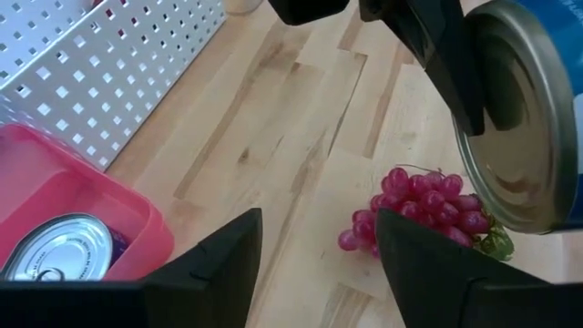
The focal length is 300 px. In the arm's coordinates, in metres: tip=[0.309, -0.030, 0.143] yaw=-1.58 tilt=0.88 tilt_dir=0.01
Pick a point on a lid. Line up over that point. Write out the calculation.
Lid: pixel (519, 158)
Going straight down, the gripper lands at: (311, 286)
Gap right in the image: about 0.063 m
Gap up in the image: about 0.011 m
Image right, in the arm's axes = (cos(yaw), sin(yaw)) = (cos(-1.58), sin(-1.58)) = (-0.009, -1.000)
Image up, in the arm's axes = (-sin(yaw), cos(yaw)) = (1.000, -0.009)
Move = gap right * image right + gap up * image up = 0.063 * (-0.009, -1.000) + 0.011 * (1.000, -0.009) = (0.010, -0.063) m
New position = tip + move = (0.309, -0.030) + (0.010, -0.063) = (0.319, -0.093) m
Distance to move = sqrt(0.010^2 + (-0.063)^2) = 0.064 m
Lined up to begin with (within 0.02 m)? 0.064 >= 0.02, so no
